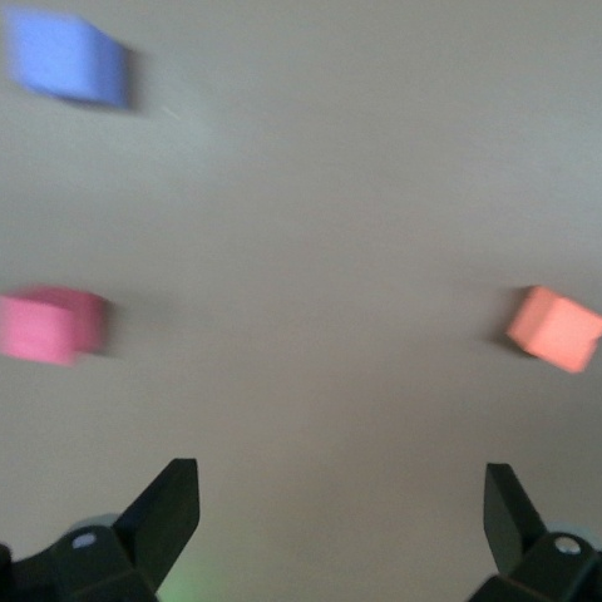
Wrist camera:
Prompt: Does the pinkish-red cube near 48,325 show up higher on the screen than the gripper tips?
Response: yes

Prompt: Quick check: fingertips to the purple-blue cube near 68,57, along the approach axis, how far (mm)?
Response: 266

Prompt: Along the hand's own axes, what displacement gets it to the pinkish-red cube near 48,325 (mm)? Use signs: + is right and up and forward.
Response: -303, 17, 302

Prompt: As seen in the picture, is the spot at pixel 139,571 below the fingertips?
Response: yes

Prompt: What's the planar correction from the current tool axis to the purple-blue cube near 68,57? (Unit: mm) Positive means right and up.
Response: -248, 251

